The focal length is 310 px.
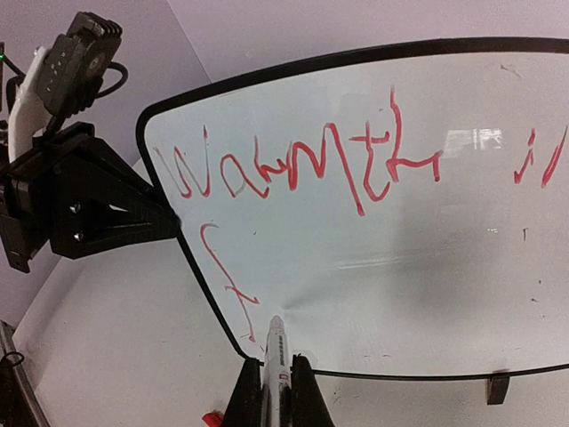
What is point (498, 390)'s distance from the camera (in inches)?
6.11

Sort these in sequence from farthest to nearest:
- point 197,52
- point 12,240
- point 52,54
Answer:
point 197,52, point 12,240, point 52,54

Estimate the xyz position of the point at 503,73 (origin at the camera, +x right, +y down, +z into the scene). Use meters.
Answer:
(0.083, -0.052, 0.083)

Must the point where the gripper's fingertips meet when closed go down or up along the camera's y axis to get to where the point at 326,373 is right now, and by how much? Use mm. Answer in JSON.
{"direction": "down", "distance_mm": 72}

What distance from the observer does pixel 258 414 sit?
0.067 m

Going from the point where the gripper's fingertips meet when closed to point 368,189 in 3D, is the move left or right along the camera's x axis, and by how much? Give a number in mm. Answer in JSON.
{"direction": "right", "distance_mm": 37}

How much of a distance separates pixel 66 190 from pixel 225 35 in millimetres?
588

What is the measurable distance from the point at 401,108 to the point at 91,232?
187 millimetres

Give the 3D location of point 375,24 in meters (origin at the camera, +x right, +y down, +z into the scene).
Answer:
(0.163, -0.318, 0.428)

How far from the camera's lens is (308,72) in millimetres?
111

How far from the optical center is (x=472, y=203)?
0.375 feet

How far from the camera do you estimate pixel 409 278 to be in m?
0.146

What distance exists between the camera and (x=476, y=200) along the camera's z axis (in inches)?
4.45

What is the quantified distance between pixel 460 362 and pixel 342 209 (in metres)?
0.142

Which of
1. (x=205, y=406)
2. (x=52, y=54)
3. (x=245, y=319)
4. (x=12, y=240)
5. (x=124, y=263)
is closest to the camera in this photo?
(x=52, y=54)

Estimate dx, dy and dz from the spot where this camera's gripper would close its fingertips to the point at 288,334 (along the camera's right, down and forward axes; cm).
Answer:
(0.5, 3.0, 10.5)

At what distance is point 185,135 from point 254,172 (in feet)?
0.132

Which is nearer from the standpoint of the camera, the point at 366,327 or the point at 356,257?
the point at 356,257

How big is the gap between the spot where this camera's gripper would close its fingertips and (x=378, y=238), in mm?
75

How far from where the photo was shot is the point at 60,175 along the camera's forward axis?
140mm

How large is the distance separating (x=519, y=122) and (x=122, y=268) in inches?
18.14

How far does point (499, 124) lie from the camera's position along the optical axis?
0.094 m

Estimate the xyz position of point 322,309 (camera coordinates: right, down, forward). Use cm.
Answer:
(2.6, 5.6, 17.6)

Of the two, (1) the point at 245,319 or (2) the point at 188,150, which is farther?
(1) the point at 245,319

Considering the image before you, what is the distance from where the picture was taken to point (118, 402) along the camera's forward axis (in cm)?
26.5

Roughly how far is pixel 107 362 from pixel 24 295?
32.5cm
